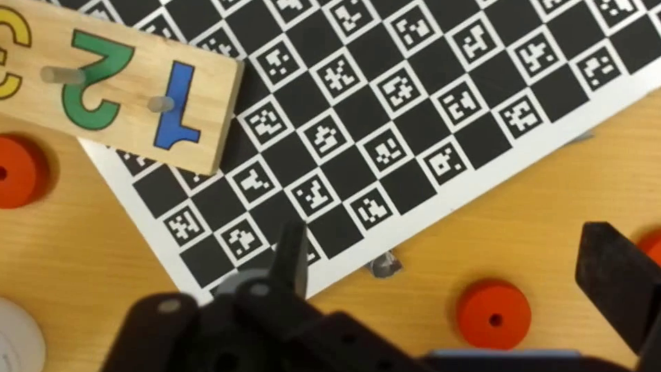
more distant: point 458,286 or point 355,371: point 458,286
